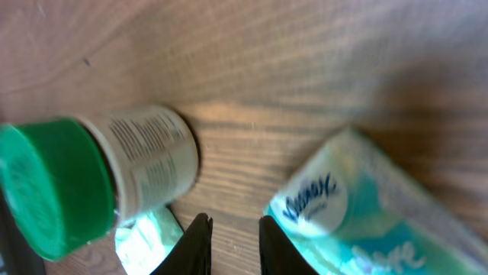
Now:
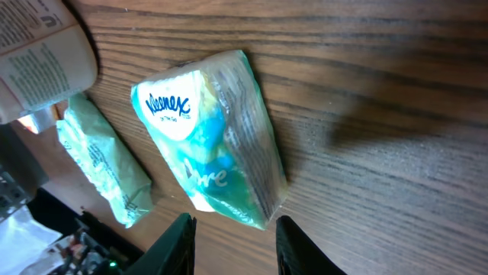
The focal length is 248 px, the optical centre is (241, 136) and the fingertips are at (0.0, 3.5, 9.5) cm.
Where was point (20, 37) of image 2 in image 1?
[156, 148]
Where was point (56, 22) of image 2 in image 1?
[179, 136]
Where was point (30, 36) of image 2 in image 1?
[162, 147]
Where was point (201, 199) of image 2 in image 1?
out of view
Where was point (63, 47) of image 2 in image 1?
[181, 157]
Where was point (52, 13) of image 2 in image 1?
[177, 128]
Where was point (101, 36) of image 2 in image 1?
[212, 147]
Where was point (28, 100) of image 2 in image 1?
[143, 207]
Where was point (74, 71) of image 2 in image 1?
[182, 178]
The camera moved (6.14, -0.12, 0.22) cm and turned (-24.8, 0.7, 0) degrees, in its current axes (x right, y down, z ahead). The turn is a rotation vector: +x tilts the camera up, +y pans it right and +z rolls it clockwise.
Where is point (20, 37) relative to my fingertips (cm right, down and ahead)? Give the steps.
In image 1: (156, 148)
Lens distortion: small
Corrected for the turn = (156, 148) rotated by (24.8, -0.7, 0) degrees = (146, 35)
Disparity in x = 146 - 20 = 126 px
Pixels from centre = 146 - 241 = -95 px
Depth = (focal length * move right - pixels from centre * move ahead) / disparity = (248 * 6.14 - (-95) * 0.22) / 126 = (1522.72 - (-20.9)) / 126 = 1543.62 / 126 = 12.3 cm
Right of the camera = (x - centre x) * depth / focal length = (20 - 241) * 12.3 / 248 = -11.0 cm
Down from the camera = (y - centre y) * depth / focal length = (37 - 136) * 12.3 / 248 = -4.9 cm
From the fingertips = (right, down, depth) - fingertips = (-11.0, -4.9, 12.3) - (0.0, 3.5, 9.5) = (-11.0, -8.4, 2.8) cm
Would closing now pinch that exact spot? no
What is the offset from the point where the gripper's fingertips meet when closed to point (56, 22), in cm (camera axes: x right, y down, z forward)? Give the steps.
In image 1: (179, 136)
Lens distortion: small
Corrected for the turn = (179, 136) rotated by (24.8, -0.7, 0) degrees = (169, 21)
Disparity in x = 169 - 56 = 113 px
Pixels from centre = 169 - 241 = -72 px
Depth = (focal length * move right - pixels from centre * move ahead) / disparity = (248 * 6.14 - (-72) * 0.22) / 113 = (1522.72 - (-15.84)) / 113 = 1538.56 / 113 = 13.6 cm
Right of the camera: about -10.3 cm
Down from the camera: about -6.3 cm
From the fingertips = (right, down, depth) - fingertips = (-10.3, -6.3, 13.6) - (0.0, 3.5, 9.5) = (-10.3, -9.8, 4.1) cm
Would closing now pinch that exact spot? no
